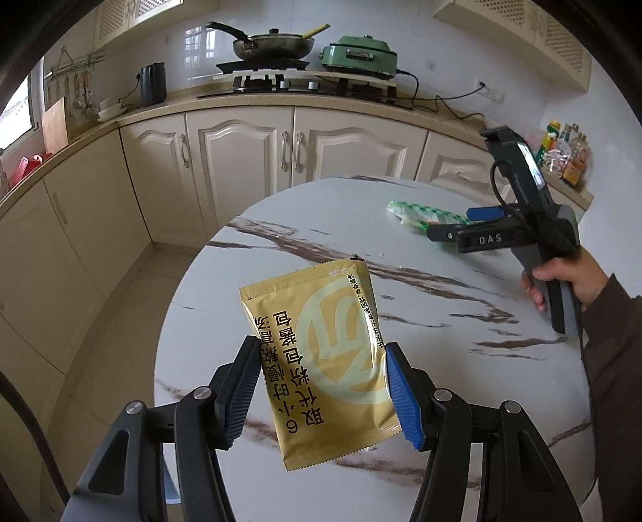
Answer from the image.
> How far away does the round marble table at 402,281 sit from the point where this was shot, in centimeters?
32.8 centimeters
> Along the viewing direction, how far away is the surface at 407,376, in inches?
3.4 inches
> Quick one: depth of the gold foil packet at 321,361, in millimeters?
106 millimeters
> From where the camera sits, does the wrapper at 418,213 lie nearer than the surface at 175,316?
nope
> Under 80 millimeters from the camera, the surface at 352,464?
nope
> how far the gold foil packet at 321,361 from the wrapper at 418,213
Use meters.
0.356 meters
